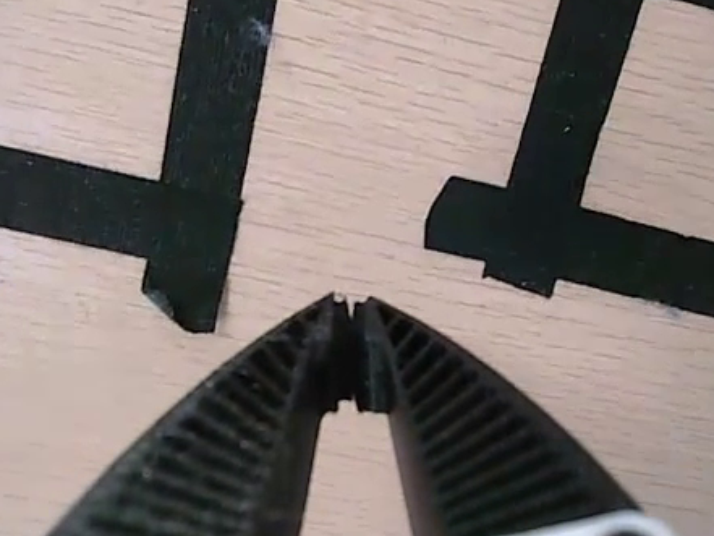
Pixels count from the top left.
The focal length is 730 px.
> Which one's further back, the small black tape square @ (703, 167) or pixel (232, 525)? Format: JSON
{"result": "small black tape square @ (703, 167)"}
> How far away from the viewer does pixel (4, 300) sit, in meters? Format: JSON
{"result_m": 0.179}
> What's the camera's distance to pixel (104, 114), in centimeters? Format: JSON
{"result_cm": 16.7}
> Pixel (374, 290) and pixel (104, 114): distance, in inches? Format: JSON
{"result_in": 2.9}
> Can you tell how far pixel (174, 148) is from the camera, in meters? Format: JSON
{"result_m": 0.169}
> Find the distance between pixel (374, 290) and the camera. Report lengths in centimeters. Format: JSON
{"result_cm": 18.1}
